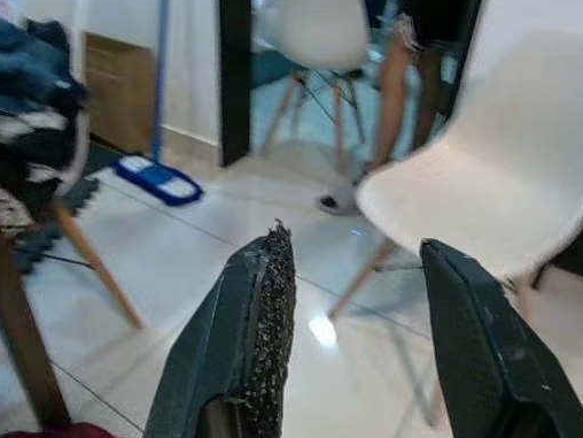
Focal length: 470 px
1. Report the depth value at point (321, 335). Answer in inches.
45.5 inches
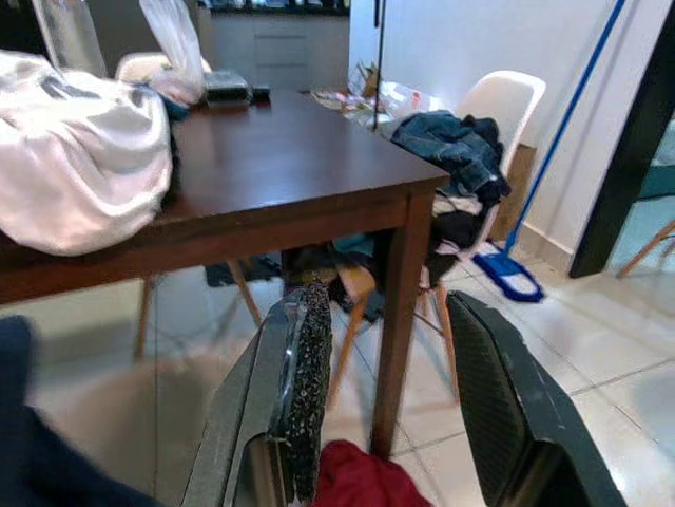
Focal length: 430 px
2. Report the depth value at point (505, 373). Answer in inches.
3.0 inches
